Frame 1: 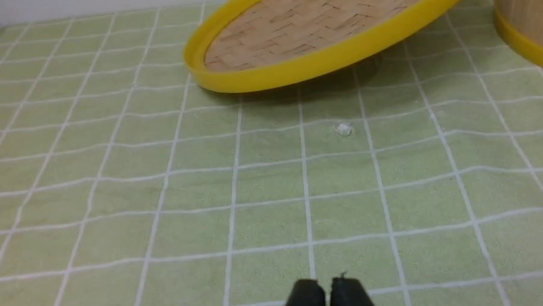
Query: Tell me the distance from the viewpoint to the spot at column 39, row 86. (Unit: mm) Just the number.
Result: 496
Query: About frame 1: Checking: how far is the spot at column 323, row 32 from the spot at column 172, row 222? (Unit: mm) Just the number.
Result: 223
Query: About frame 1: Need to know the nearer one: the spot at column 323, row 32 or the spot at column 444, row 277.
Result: spot at column 444, row 277
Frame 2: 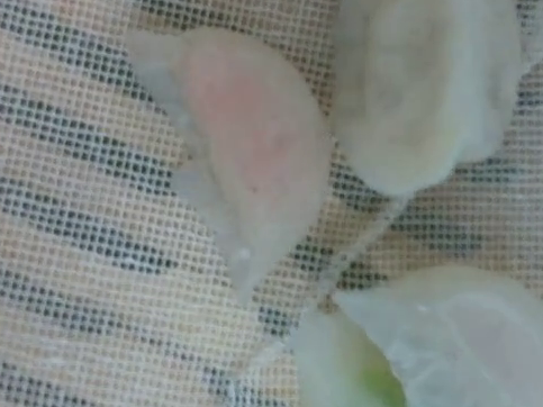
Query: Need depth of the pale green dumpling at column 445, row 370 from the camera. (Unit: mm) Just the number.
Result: 166
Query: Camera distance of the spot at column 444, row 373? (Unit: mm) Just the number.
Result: 166
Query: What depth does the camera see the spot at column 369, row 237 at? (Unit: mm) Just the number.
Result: 173
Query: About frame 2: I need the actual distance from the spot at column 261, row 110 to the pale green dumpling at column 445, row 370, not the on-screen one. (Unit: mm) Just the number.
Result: 52
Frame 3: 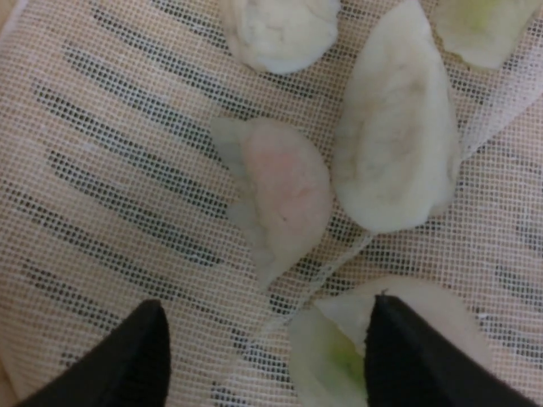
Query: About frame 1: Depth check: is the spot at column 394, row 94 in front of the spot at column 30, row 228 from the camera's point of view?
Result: no
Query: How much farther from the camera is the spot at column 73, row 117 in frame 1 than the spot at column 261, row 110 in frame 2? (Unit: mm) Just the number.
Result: 288
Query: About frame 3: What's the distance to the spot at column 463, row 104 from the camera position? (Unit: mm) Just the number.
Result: 149
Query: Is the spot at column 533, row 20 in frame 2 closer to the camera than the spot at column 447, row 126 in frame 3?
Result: no
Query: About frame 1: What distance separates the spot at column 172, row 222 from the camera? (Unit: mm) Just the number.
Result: 337
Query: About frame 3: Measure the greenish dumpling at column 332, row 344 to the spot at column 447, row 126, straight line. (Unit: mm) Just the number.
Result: 62
